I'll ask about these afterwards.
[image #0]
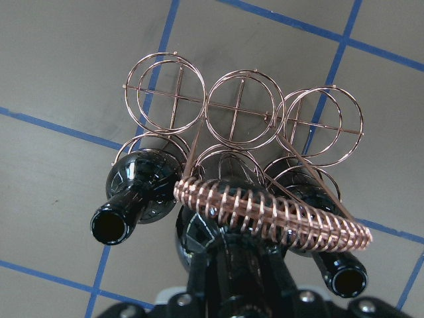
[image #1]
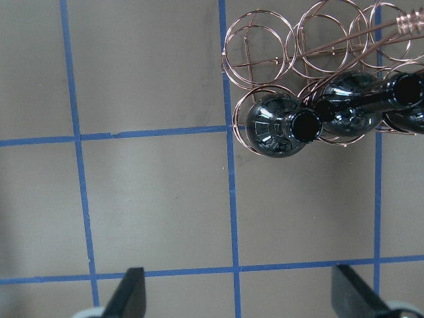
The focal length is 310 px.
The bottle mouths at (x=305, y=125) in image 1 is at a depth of 23.5 cm.
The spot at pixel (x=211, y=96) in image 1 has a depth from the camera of 48.4 cm.
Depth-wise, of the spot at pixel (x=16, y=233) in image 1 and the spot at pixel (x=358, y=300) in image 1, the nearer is the spot at pixel (x=358, y=300) in image 1.
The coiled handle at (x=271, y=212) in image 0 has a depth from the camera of 13.6 cm.
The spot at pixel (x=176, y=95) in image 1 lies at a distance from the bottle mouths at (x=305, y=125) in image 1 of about 29.0 cm.
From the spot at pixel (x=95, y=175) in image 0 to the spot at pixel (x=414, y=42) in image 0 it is 49.6 cm.
